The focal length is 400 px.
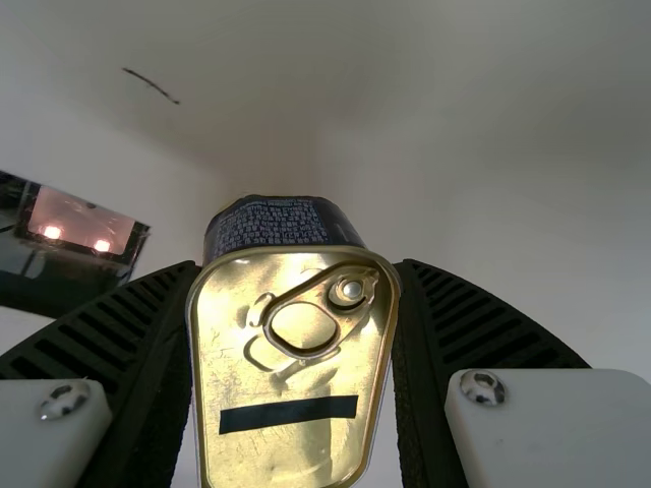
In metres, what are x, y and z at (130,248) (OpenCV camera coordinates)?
(-0.087, 0.005, 0.176)

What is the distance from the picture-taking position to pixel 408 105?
181 mm

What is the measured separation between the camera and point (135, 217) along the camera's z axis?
0.563 feet

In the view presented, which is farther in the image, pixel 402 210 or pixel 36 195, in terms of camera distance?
pixel 402 210

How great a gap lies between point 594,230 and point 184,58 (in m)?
0.240

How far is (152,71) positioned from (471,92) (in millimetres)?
140

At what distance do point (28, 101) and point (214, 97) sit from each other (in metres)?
0.068

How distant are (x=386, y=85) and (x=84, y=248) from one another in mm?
150

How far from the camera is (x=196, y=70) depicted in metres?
0.156

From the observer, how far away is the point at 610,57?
0.639 feet

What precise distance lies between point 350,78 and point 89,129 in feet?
0.356

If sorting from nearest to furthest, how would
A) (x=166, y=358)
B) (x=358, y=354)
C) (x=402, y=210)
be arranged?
1. (x=166, y=358)
2. (x=358, y=354)
3. (x=402, y=210)

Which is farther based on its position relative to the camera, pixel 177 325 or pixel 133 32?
pixel 133 32

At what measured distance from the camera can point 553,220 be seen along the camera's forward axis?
0.739 ft

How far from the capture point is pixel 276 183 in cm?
18.0

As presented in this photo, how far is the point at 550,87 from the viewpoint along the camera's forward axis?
0.635ft

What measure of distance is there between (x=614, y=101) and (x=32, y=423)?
0.864ft

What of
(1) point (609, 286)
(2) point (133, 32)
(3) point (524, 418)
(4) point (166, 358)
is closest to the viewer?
(3) point (524, 418)

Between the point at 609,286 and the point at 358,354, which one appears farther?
the point at 609,286

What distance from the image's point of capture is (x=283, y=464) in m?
0.118

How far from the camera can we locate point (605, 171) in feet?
0.724

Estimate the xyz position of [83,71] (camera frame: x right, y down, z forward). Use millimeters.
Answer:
(-91, -62, 148)

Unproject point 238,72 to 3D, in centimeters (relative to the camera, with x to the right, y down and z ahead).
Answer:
(-3.5, -6.7, 16.0)
